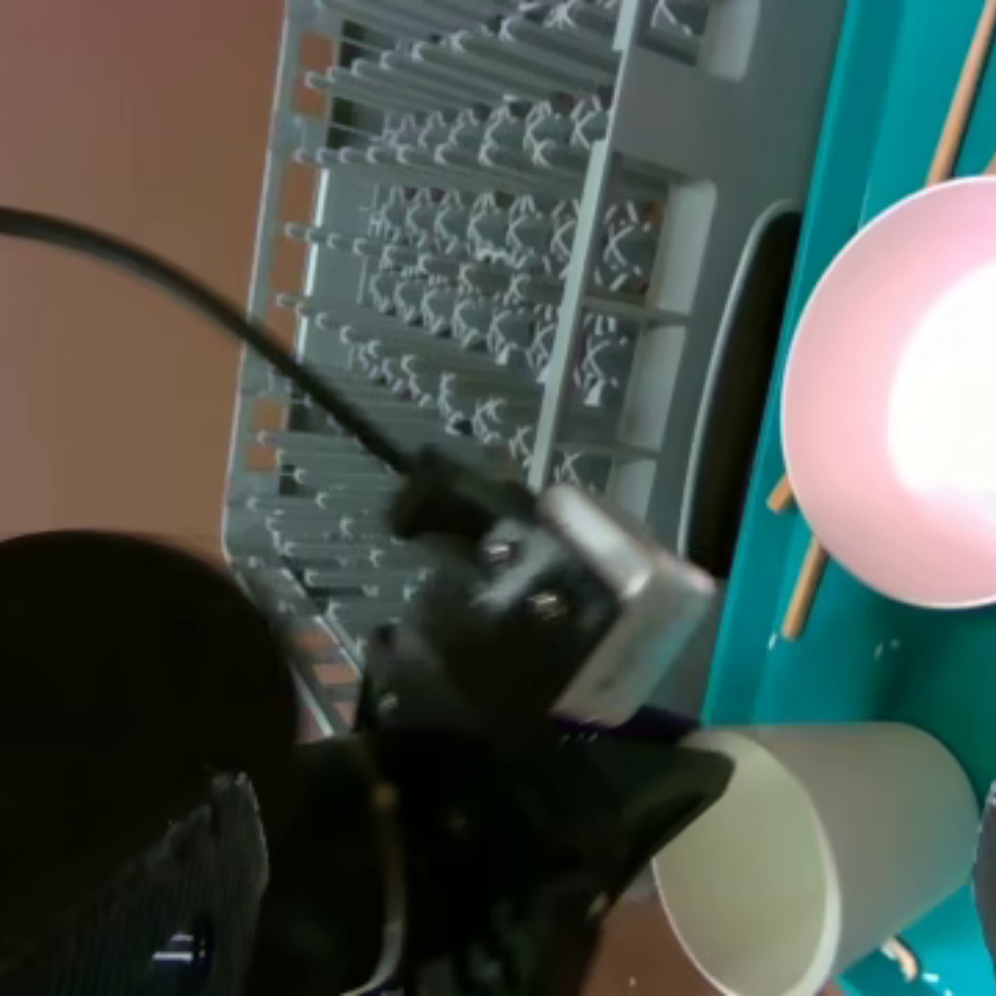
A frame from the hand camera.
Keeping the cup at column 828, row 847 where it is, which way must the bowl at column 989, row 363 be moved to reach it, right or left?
left
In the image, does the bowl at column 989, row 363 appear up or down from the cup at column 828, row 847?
up
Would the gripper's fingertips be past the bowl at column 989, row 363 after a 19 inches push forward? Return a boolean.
true
